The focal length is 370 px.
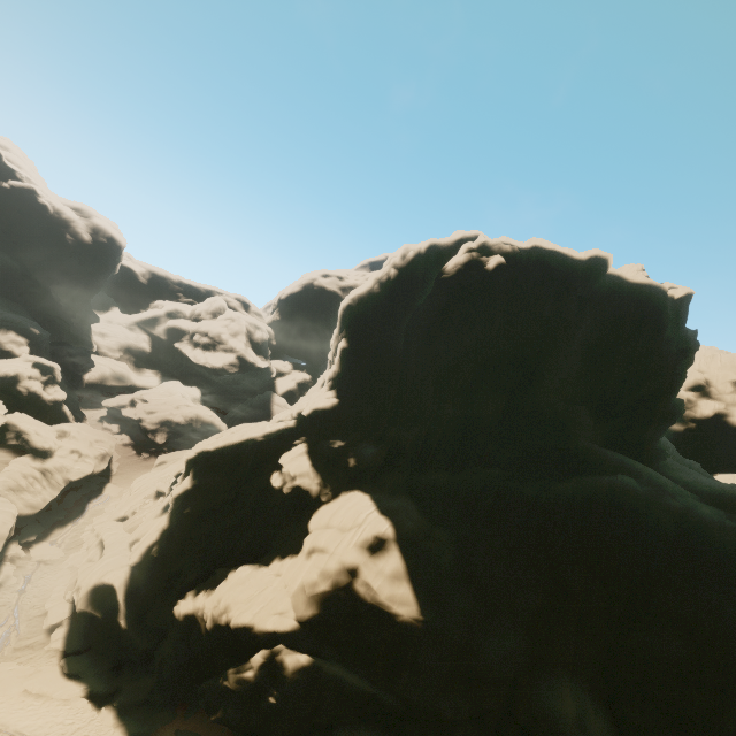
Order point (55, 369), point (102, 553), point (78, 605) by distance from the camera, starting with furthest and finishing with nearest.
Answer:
point (55, 369) → point (102, 553) → point (78, 605)

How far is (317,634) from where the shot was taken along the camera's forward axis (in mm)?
23484

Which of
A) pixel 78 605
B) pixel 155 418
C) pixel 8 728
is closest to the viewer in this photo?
pixel 8 728

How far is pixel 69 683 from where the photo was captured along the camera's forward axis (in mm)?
26188

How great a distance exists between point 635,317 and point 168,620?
1841 inches

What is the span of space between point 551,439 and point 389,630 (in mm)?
20310

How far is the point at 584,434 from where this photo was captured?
32594 millimetres

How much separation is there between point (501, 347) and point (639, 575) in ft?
61.1

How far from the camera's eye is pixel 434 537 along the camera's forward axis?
86.5 feet

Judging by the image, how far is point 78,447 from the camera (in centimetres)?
4562

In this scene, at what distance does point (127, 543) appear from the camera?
34031 millimetres

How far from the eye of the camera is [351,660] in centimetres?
2323

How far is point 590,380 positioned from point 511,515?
15.5 m

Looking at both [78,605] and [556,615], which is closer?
[556,615]

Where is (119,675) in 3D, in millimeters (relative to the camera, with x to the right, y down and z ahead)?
(-18859, 23302, 27875)

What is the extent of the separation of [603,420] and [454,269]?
19870 mm

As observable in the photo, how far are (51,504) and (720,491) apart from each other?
211 ft

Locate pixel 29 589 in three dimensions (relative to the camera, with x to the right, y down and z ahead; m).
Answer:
(-29.45, 19.25, 32.00)

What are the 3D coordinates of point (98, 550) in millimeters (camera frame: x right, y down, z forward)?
(-25122, 16980, 34281)

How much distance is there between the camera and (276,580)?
2561 centimetres

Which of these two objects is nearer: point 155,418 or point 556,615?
point 556,615

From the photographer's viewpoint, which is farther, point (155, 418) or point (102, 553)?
point (155, 418)

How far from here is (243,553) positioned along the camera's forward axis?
1161 inches
